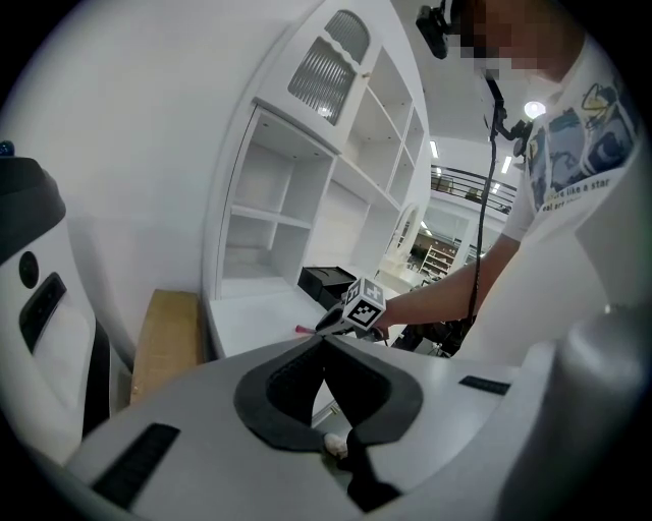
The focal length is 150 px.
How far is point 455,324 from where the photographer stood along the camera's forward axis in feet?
3.850

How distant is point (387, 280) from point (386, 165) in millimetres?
1162

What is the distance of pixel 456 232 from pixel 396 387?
5208 mm

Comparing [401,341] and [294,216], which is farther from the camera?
[401,341]

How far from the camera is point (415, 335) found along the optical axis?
144.9 cm

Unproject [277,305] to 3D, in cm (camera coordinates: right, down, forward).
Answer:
(-14.1, 13.7, 45.8)

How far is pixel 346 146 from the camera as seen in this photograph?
0.708 m

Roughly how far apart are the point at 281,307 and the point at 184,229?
0.421 m

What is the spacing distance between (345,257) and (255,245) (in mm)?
694

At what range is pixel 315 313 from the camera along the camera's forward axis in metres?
0.484

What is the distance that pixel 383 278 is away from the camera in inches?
62.33

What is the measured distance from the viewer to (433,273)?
4.321 m

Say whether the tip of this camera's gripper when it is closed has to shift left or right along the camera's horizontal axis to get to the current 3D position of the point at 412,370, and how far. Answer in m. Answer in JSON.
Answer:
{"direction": "right", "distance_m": 0.033}

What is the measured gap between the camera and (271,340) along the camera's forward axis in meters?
0.326

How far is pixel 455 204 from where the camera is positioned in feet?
10.045

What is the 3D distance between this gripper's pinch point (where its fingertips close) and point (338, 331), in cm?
26.2

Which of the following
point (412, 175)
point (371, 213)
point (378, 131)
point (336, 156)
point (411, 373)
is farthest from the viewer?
point (371, 213)

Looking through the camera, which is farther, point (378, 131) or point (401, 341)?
point (401, 341)

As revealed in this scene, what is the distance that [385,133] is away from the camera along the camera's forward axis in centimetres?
62.2

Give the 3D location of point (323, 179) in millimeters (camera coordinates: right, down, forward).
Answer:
(2, -268, 464)

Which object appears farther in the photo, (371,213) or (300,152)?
(371,213)

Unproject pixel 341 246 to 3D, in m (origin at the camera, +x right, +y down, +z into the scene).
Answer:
(0.131, -0.104, 1.056)

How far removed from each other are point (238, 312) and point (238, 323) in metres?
0.039

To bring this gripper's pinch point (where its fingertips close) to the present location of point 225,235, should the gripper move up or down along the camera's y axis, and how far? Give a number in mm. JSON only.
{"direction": "up", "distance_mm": 116}

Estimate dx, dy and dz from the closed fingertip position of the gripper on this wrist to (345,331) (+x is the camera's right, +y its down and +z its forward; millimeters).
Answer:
(46, 109, 229)

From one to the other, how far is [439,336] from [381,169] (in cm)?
163.9

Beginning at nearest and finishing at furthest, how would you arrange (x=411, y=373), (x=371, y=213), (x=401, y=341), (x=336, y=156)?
1. (x=411, y=373)
2. (x=336, y=156)
3. (x=371, y=213)
4. (x=401, y=341)
